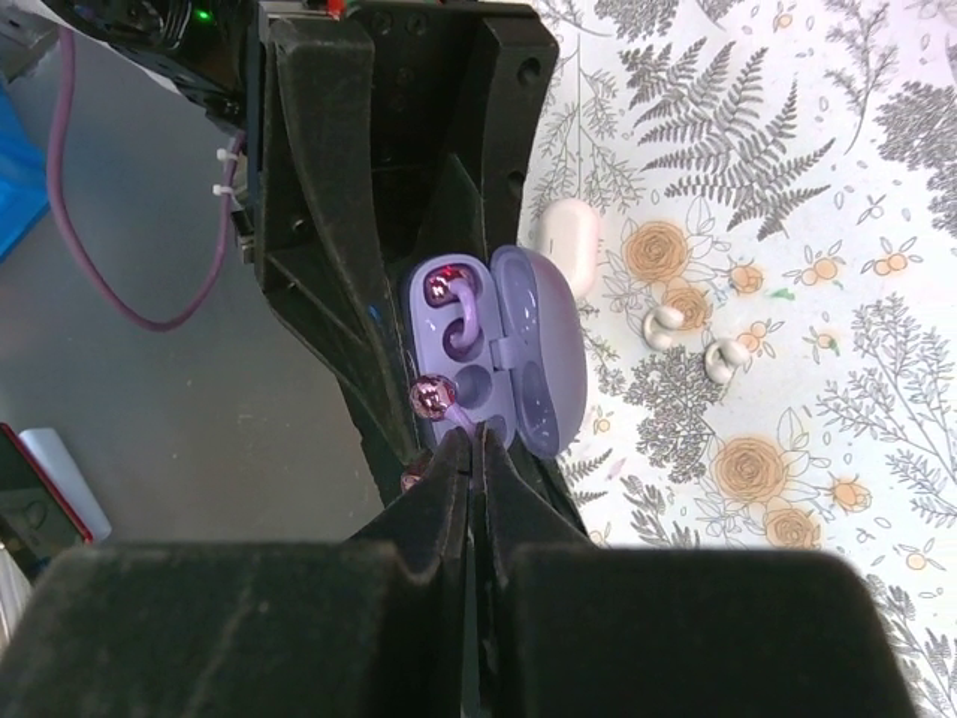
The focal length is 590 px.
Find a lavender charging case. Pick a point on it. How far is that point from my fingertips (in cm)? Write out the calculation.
Where the fingertips would meet: pixel (473, 441), depth ~ 14.9 cm
Lavender charging case: pixel (519, 380), depth ~ 16.9 cm
Ahead = object depth - fingertip depth = 16.9 - 14.9 = 2.0 cm
Right of the fingertips ~ 1.3 cm
Down from the fingertips ~ -1.5 cm
Total distance = sqrt(ahead**2 + right**2 + down**2) = sqrt(2.0**2 + 1.3**2 + (-1.5)**2) = 2.8 cm
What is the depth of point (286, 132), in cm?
15.0
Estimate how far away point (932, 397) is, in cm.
32.6
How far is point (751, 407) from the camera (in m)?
0.356
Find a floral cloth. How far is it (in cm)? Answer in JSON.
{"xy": [763, 148], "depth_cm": 35.9}
